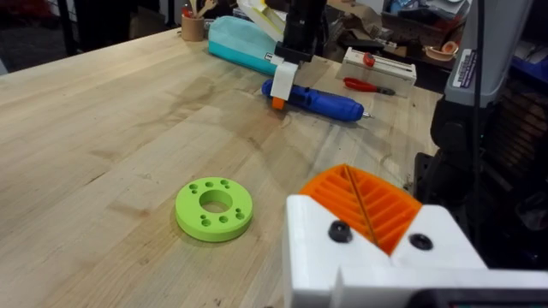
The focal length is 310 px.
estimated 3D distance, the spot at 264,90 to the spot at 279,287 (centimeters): 39
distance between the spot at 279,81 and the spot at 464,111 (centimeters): 28
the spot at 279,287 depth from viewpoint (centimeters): 30
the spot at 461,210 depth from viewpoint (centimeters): 42
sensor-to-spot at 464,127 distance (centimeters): 37
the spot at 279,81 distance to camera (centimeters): 54
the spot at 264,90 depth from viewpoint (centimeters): 60
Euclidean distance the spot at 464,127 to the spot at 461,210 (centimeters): 12
